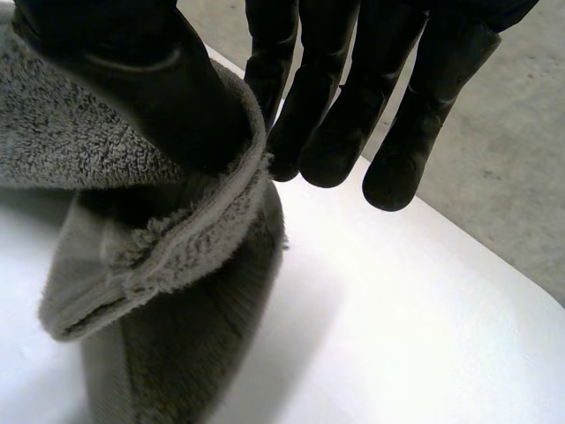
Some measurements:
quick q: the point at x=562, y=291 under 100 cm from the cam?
yes
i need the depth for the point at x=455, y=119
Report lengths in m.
0.607 m
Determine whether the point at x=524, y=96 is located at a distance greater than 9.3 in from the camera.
yes
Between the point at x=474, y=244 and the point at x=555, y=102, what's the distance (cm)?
25.1 cm
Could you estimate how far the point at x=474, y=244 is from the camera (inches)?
23.3 in
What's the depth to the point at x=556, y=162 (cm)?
55.4 cm
